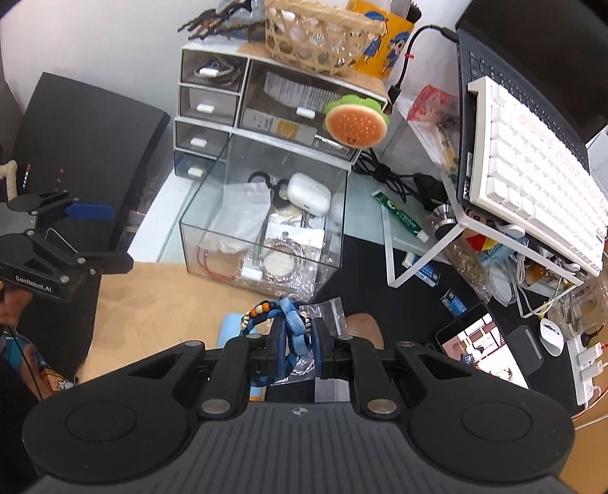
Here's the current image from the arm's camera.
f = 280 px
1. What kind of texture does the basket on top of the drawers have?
an open woven lattice
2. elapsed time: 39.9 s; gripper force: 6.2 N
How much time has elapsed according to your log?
39.9 s
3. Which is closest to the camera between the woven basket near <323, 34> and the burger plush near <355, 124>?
woven basket
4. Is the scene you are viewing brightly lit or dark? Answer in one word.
bright
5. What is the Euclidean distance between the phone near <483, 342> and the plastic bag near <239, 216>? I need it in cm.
33.3
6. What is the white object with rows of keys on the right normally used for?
typing on a computer
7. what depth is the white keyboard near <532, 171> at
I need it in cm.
20.3
